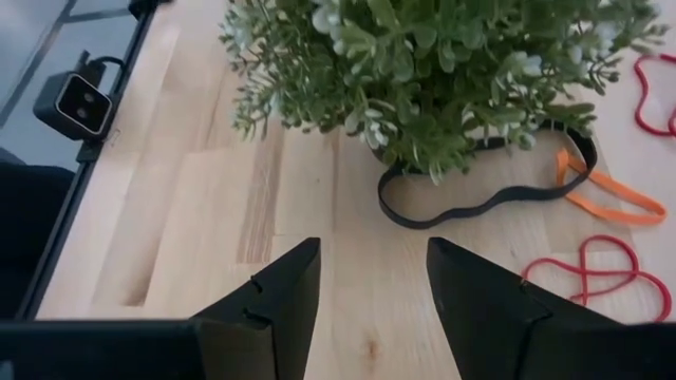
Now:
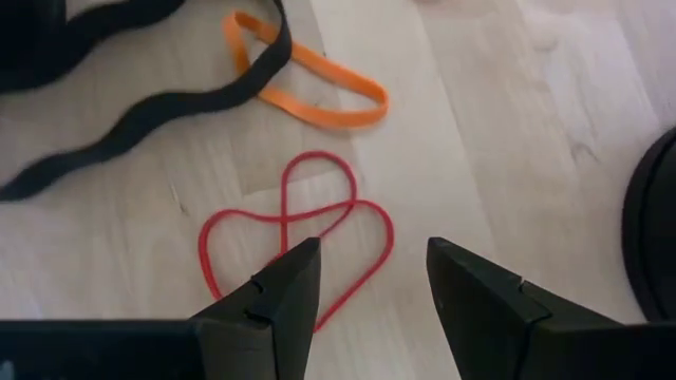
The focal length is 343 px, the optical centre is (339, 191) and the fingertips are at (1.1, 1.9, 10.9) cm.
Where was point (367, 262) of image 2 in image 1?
[646, 318]
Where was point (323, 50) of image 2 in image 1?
[609, 175]
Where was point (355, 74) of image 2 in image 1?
[636, 192]
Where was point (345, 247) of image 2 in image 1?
[628, 303]
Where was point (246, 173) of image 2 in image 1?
[553, 240]
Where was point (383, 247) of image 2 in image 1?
[660, 310]
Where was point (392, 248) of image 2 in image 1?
[669, 313]
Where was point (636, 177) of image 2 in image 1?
out of view
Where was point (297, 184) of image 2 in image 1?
[590, 253]
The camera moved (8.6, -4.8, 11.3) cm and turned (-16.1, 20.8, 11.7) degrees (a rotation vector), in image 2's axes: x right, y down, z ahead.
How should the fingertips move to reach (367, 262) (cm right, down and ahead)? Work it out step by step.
Match in image 1: (646, 318)
Lens distortion: small
With the camera's turn undone = (646, 318) rotated by (16.1, -20.8, -11.7) degrees = (470, 163)
Disparity in x = 470 - 367 = 103 px
Pixels from centre = 470 - 339 = 131 px
Depth = (focal length * move right - pixels from centre * move ahead) / disparity = (343 * 8.6 - 131 * 11.3) / 103 = (2949.8 - 1480.3) / 103 = 1469.5 / 103 = 14.3 cm
Right of the camera = (x - centre x) * depth / focal length = (367 - 339) * 14.3 / 343 = 1.2 cm
Down from the camera = (y - centre y) * depth / focal length = (262 - 191) * 14.3 / 343 = 3.0 cm
From the fingertips = (right, down, depth) - fingertips = (1.2, 3.0, 14.3) - (1.1, 1.9, 10.9) = (0.1, 1.1, 3.4) cm
Between the fingers? no
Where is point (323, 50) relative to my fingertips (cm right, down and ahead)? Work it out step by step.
Match in image 1: (609, 175)
Lens distortion: small
With the camera's turn undone = (609, 175) rotated by (16.1, -20.8, -11.7) degrees = (441, 49)
Disparity in x = 441 - 323 = 118 px
Pixels from centre = 441 - 339 = 102 px
Depth = (focal length * move right - pixels from centre * move ahead) / disparity = (343 * 8.6 - 102 * 11.3) / 118 = (2949.8 - 1152.6) / 118 = 1797.2 / 118 = 15.2 cm
Right of the camera = (x - centre x) * depth / focal length = (323 - 339) * 15.2 / 343 = -0.7 cm
Down from the camera = (y - centre y) * depth / focal length = (50 - 191) * 15.2 / 343 = -6.2 cm
From the fingertips = (right, down, depth) - fingertips = (-0.7, -6.2, 15.2) - (1.1, 1.9, 10.9) = (-1.8, -8.1, 4.3) cm
Between the fingers? no
